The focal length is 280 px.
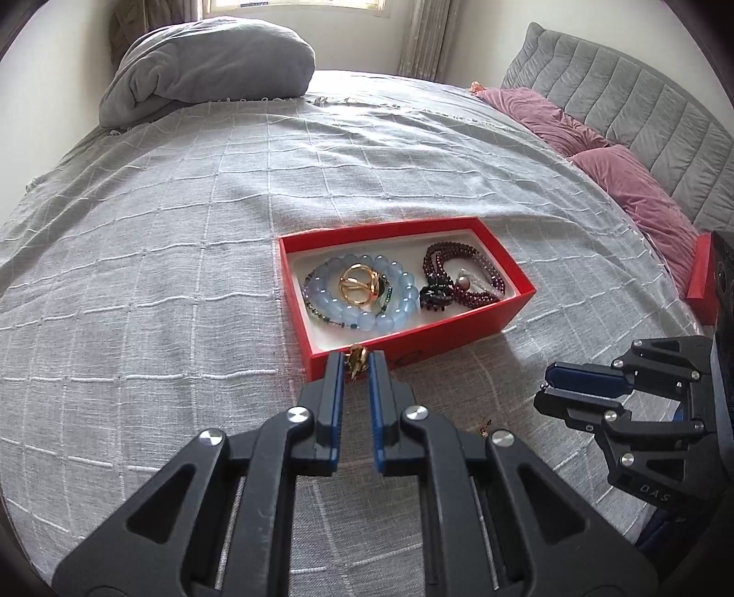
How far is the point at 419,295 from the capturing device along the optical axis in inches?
7.53

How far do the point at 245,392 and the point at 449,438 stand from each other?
0.147m

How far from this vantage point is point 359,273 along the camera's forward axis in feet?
0.607

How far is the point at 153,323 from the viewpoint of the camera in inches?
7.46

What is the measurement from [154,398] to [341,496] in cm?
14.4

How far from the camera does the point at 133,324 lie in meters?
0.184

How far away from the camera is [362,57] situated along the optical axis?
1693 millimetres

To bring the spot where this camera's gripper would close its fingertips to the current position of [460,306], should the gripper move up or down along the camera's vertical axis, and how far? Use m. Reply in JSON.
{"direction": "up", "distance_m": 0.023}

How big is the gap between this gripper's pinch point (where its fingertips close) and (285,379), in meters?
0.075

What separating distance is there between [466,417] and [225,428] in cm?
16.5

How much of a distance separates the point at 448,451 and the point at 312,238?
0.538 ft

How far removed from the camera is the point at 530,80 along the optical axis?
1.029m

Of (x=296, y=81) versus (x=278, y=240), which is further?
(x=296, y=81)

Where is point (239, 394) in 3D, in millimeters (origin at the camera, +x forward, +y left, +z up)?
(170, 78, -71)

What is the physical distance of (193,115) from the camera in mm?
475

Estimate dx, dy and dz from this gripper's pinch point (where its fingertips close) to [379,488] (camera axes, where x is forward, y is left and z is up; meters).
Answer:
(0.013, -0.016, -0.089)

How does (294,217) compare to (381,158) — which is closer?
(294,217)

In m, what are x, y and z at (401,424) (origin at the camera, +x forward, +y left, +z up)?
(0.075, -0.014, -0.040)

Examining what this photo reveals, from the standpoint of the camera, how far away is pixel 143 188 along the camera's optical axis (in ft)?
0.976

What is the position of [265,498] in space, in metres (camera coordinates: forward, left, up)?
(0.047, 0.020, -0.046)

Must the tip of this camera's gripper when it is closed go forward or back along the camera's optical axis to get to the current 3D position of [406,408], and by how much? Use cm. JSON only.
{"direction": "back", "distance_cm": 5.1}

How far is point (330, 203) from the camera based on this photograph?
1.014 feet

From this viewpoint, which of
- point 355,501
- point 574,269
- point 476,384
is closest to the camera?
point 355,501

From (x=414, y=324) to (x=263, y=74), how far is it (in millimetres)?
694

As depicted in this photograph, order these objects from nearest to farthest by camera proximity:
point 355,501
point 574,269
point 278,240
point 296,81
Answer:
point 355,501
point 278,240
point 574,269
point 296,81

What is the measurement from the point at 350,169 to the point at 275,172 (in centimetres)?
10.1

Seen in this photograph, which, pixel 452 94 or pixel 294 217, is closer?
pixel 294 217
